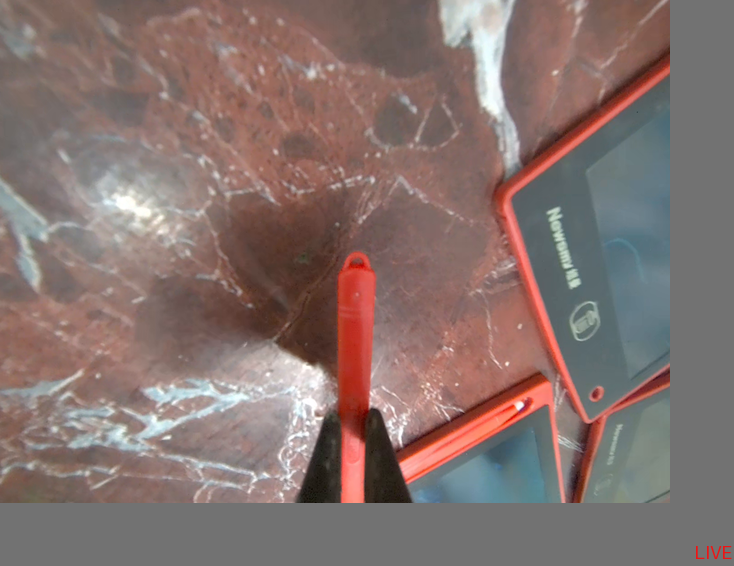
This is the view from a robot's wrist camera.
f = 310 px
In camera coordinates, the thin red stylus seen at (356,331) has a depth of seventy-eight millimetres.
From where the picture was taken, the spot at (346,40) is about seventy millimetres away.
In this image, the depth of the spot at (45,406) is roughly ninety-two millimetres.
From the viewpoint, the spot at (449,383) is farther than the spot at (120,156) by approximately fifty-three millimetres.
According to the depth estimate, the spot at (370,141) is eighty millimetres from the camera.
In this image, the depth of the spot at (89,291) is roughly eighty-two millimetres.
